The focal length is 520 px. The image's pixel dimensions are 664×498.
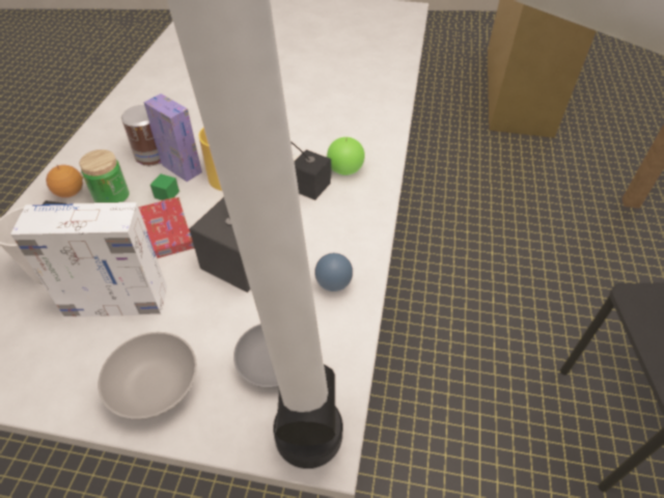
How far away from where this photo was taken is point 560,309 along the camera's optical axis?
1977 mm

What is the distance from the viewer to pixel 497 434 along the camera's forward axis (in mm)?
1654

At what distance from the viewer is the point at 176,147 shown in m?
1.03

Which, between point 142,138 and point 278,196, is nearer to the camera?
point 278,196

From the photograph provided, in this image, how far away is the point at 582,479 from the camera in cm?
156.3

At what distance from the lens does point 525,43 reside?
7.787 ft

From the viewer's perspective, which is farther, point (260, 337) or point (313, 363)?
point (260, 337)

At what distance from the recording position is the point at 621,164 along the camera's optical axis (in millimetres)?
2562

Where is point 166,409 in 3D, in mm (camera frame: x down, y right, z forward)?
(219, -226, 717)

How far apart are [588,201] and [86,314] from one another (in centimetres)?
220.6

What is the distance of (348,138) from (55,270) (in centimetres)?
59.4

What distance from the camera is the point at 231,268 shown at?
87.0 centimetres

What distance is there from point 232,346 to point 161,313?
0.458 ft

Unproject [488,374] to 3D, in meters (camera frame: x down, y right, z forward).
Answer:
(0.428, 0.534, 1.795)

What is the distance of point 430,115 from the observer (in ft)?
9.28

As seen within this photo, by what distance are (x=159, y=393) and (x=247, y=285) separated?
22.0 centimetres

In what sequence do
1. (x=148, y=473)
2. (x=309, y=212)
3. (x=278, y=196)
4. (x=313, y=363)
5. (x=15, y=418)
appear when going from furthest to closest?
(x=148, y=473) → (x=309, y=212) → (x=15, y=418) → (x=313, y=363) → (x=278, y=196)
